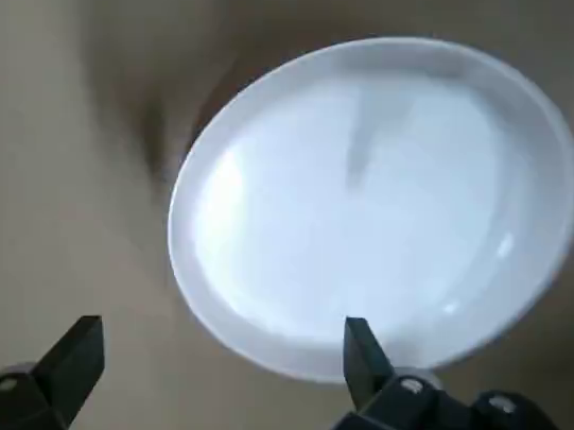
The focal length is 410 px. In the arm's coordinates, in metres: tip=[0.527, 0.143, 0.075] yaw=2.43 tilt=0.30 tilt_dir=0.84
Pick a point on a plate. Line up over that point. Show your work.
Plate: at (388, 181)
Where the gripper would land: (236, 226)
Offset right in the image ≈ 0.081 m
Offset up in the image ≈ 0.026 m
Image right, in the arm's axes = (cos(yaw), sin(yaw)) = (cos(2.43), sin(2.43)) = (-0.757, 0.653)
Image up, in the arm's axes = (-sin(yaw), cos(yaw)) = (-0.653, -0.757)
Move = offset right × image right + offset up × image up = 0.081 × (-0.757, 0.653) + 0.026 × (-0.653, -0.757) = (-0.078, 0.033) m
Goal = tip + move = (0.527, 0.143) + (-0.078, 0.033) = (0.449, 0.176) m
Length of the move = √((-0.078)² + 0.033²) = 0.085 m
Lined up before moving (within 0.02 m)? 0.085 ≥ 0.02, so no
